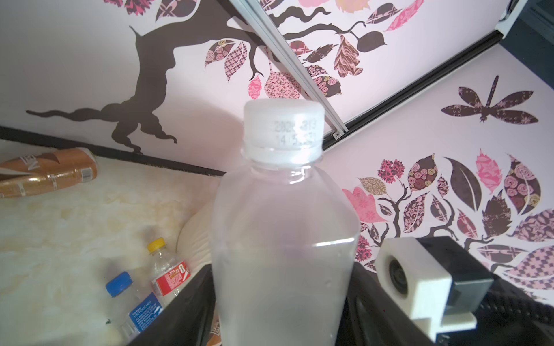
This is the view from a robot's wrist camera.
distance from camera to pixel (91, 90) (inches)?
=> Depth: 13.8 inches.
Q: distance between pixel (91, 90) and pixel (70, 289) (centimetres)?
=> My estimate is 30.9 centimetres.
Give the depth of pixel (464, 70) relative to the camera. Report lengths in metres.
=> That's 0.643 metres.
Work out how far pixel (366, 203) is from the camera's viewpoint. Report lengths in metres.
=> It's roughly 0.725 metres from the lens.
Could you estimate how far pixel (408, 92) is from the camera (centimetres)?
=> 69.9 centimetres.
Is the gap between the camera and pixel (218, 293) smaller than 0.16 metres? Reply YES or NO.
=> YES.
